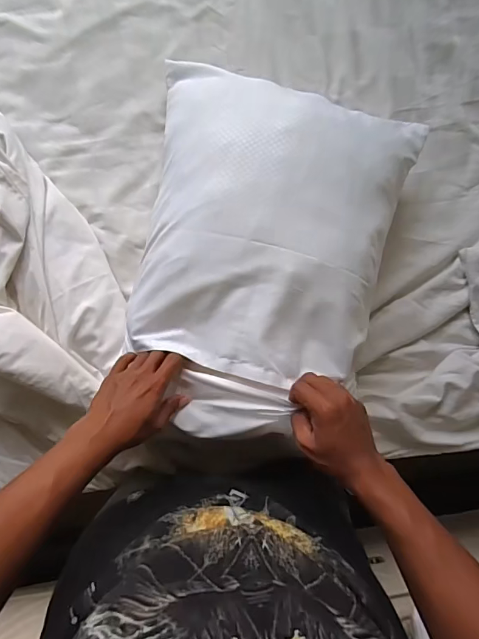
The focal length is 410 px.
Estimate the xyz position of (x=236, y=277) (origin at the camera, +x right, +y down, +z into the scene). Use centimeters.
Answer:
(-0.3, -5.2, 51.0)

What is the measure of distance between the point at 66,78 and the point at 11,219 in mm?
268

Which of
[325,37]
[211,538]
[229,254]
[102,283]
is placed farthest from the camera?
[325,37]

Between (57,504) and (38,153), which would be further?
(38,153)

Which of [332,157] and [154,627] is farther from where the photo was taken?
[332,157]

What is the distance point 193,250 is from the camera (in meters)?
0.514

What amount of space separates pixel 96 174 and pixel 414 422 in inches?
26.39

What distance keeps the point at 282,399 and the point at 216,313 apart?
136mm

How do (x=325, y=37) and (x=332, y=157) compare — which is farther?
(x=325, y=37)

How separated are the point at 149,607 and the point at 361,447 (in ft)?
0.819

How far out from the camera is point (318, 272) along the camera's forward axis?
1.650ft

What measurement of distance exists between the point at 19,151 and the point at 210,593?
0.640 m

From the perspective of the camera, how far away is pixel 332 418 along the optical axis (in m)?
0.421

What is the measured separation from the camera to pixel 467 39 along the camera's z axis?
2.435 feet

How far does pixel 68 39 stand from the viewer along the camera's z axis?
66.1cm

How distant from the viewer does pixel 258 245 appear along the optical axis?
0.507 metres

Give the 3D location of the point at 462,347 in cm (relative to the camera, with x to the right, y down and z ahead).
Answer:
(39.0, 4.8, 71.9)

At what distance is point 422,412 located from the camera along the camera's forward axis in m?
0.694

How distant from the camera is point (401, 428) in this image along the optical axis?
0.703 meters

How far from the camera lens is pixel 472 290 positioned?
28.18 inches

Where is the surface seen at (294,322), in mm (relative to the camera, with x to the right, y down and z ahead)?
(68, 4, 510)

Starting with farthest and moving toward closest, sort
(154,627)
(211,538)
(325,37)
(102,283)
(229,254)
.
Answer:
(325,37)
(102,283)
(229,254)
(211,538)
(154,627)

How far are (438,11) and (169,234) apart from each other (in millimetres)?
663
